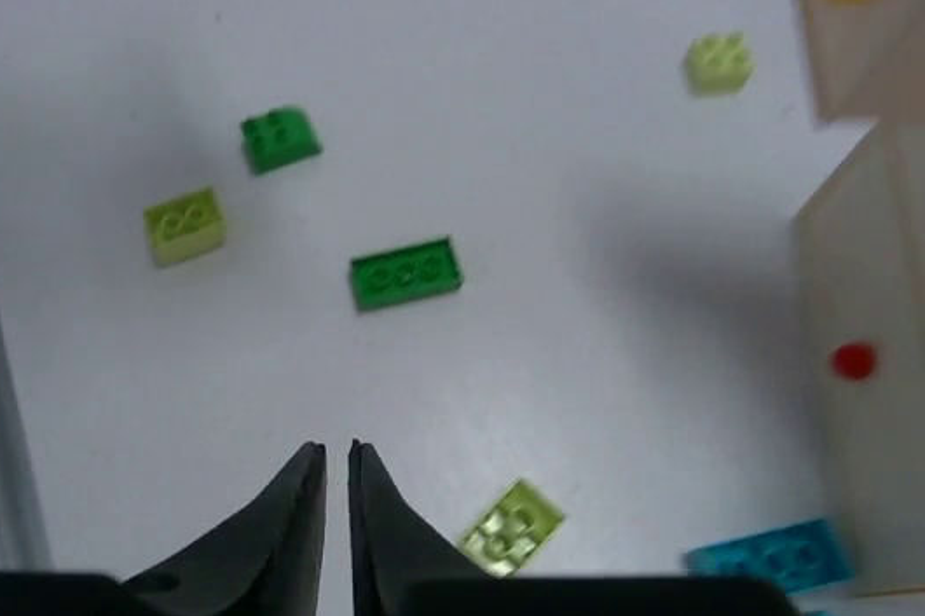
**Question:** To approach the small lime-yellow studded plastic brick near <718, 63> from the side away from the small dark green brick near <411, 273>, do I come in from the left or right, in the camera view?
**Answer:** Right.

**Question:** Would you be wrong to say the small lime-yellow studded plastic brick near <718, 63> is in neither the centre nor the left of the picture?
**Answer:** No.

**Question:** Suppose the picture is drawn on a screen starting at its top row. Which shows up first, the small lime-yellow studded plastic brick near <718, 63> or the small dark green brick near <411, 273>?
**Answer:** The small lime-yellow studded plastic brick.

